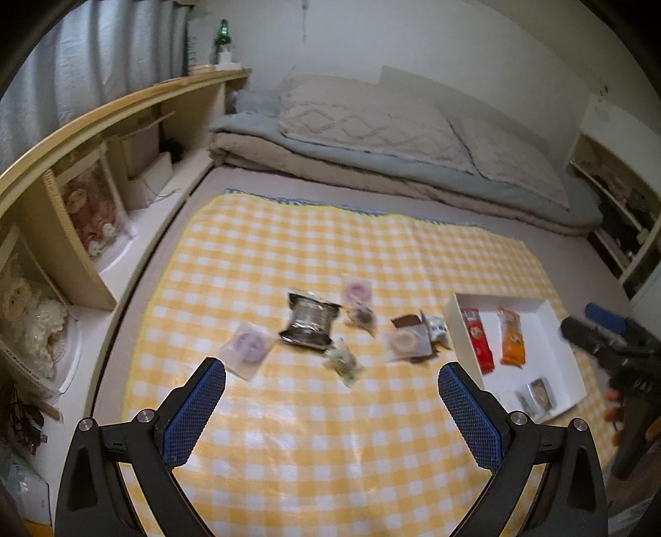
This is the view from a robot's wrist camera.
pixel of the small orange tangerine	Small orange tangerine not found
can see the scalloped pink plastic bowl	NO
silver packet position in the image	[308, 326]
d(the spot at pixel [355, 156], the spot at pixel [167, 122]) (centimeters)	63
